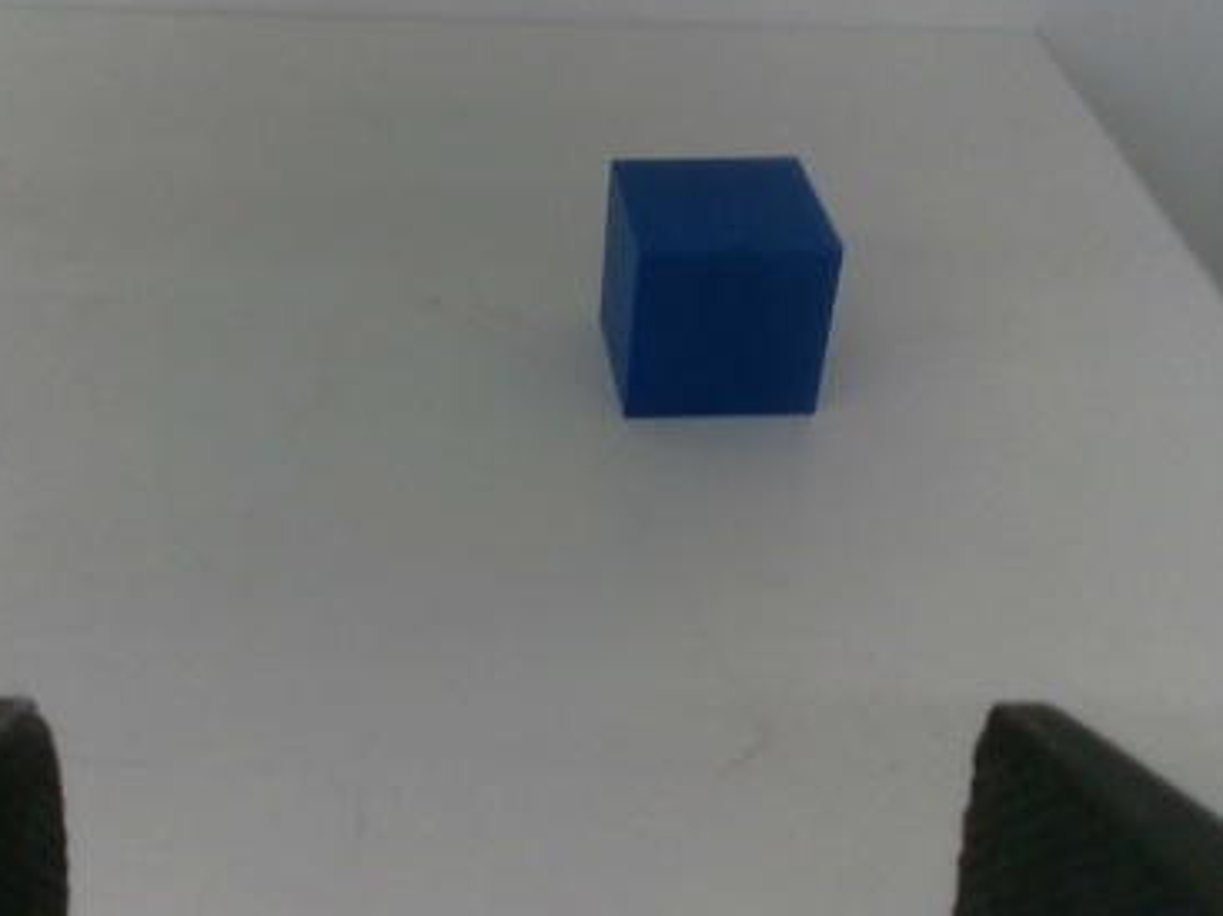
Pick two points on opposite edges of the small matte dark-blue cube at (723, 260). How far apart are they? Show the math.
Real size ≈ 6.9 cm
Edge pixels: (723, 158), (723, 416)
Size in the image = 416 - 158 = 258 px
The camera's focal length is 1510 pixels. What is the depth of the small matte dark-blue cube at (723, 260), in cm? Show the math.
Distance from the camera = focal length * real size / size in the image = 1510 * 6.9 / 258 = 40.4 cm
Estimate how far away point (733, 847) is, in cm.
28.6
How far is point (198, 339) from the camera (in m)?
0.428
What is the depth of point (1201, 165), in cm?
63.8
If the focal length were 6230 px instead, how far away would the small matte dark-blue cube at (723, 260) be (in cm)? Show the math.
Distance from the camera = focal length * real size / size in the image = 6230 * 6.9 / 258 = 166.6 cm
